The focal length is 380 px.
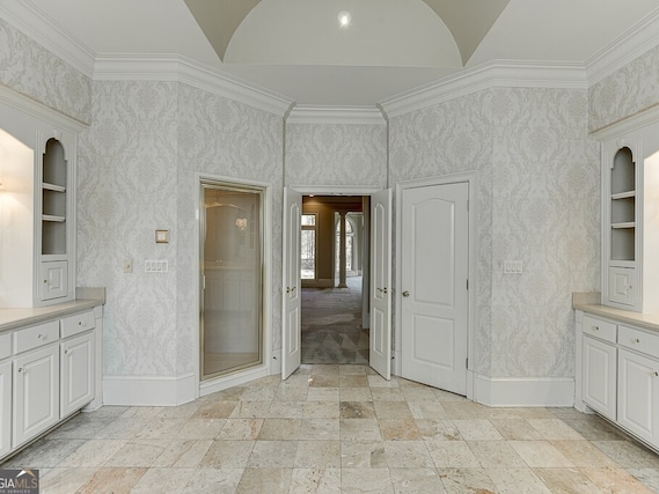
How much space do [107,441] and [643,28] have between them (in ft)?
16.6

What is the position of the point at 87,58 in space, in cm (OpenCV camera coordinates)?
(-212, -166, 339)

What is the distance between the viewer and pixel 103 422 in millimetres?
3176

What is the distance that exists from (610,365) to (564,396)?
0.67m

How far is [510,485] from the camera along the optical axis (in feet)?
7.69

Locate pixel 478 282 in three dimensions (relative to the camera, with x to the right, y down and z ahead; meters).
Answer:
(1.42, 0.34, 3.59)

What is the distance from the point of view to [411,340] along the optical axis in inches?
164

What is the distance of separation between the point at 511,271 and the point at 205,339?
3.04 m

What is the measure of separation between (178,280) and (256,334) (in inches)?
46.0

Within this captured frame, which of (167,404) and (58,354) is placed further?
(167,404)

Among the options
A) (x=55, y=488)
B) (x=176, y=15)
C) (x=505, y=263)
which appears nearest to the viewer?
(x=55, y=488)

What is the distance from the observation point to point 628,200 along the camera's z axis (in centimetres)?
340

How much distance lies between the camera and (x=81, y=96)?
135 inches

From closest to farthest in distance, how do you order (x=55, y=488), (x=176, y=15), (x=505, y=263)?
1. (x=55, y=488)
2. (x=176, y=15)
3. (x=505, y=263)

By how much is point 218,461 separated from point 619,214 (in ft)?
12.7

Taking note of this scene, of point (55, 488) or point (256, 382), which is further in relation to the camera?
point (256, 382)

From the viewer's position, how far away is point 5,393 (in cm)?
245

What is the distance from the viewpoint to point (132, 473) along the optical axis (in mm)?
2475

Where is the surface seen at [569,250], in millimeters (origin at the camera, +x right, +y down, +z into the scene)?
(2228, 33, 3510)

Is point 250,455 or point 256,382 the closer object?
point 250,455

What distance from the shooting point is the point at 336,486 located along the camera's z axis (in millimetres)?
2335

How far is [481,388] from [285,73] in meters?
3.53

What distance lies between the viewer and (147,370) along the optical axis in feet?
11.6
